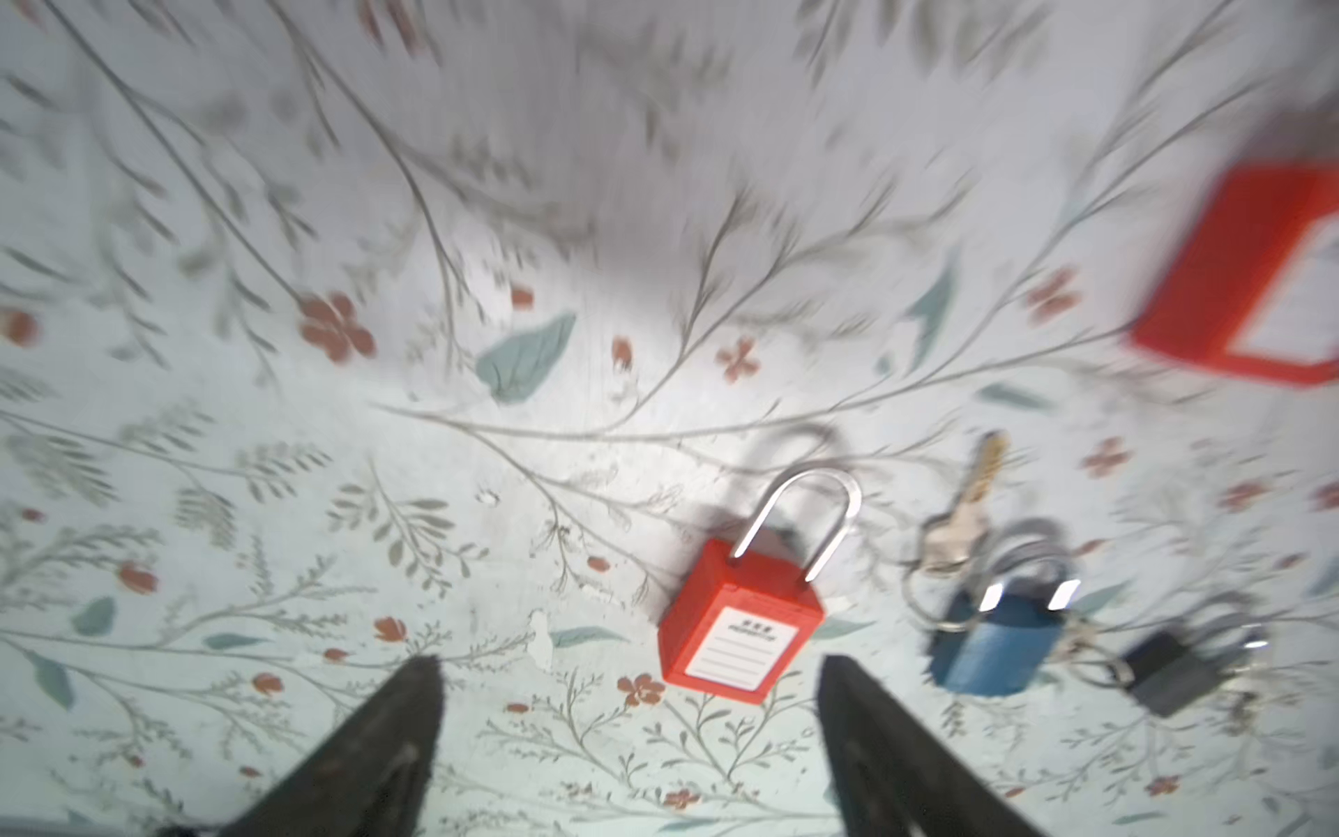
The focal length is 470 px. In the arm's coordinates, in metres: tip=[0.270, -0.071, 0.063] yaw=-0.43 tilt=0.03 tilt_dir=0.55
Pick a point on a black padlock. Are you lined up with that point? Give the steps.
Black padlock: pixel (1178, 667)
Where the gripper would land: (621, 498)
Offset right in the image ≈ 0.213 m
Offset up in the image ≈ -0.072 m
Image right, in the arm's axes = (cos(yaw), sin(yaw)) = (cos(-0.43), sin(-0.43)) = (0.909, -0.417)
Image up, in the arm's axes = (-sin(yaw), cos(yaw)) = (0.417, 0.909)
Move = offset right × image right + offset up × image up = 0.213 × (0.909, -0.417) + (-0.072) × (0.417, 0.909) = (0.164, -0.154) m
Target = tip + move = (0.270, -0.071) + (0.164, -0.154) = (0.434, -0.225) m
Distance to move = √(0.164² + (-0.154)²) = 0.225 m
Lined up (within 0.02 m)? 0.225 ≥ 0.02, so no
